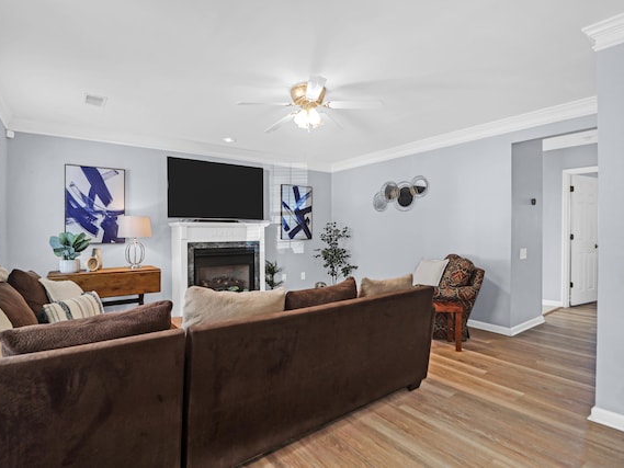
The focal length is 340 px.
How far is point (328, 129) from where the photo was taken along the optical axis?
4.19m

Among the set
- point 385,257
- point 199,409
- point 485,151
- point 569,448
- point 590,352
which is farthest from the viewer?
point 385,257

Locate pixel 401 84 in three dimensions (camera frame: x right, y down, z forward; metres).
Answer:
(0.75, -1.26, 2.90)

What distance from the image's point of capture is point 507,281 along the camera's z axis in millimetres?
3981

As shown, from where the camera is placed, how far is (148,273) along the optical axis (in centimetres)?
389

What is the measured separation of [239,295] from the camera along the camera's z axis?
1.87 m

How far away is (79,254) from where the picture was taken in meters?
3.74

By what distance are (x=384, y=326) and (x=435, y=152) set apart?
123 inches

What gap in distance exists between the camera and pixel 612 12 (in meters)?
2.02

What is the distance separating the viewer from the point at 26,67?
2.49m

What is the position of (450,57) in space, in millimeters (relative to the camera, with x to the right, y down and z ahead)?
(982, -1259, 2468)

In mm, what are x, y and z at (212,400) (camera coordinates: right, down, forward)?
(-468, 779, 1578)

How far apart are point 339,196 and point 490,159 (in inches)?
105

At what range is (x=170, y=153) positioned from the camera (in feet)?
15.2

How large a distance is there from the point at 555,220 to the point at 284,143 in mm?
4374

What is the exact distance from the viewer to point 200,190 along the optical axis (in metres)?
4.81

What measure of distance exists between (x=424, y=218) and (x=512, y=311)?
5.10 ft

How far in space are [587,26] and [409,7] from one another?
3.77 ft

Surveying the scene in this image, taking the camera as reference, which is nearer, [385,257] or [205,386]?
[205,386]

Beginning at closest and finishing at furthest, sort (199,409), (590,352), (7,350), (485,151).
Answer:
1. (7,350)
2. (199,409)
3. (590,352)
4. (485,151)

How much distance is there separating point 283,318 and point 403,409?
118 centimetres

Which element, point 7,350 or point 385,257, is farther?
point 385,257

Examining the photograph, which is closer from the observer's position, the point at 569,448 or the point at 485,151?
the point at 569,448
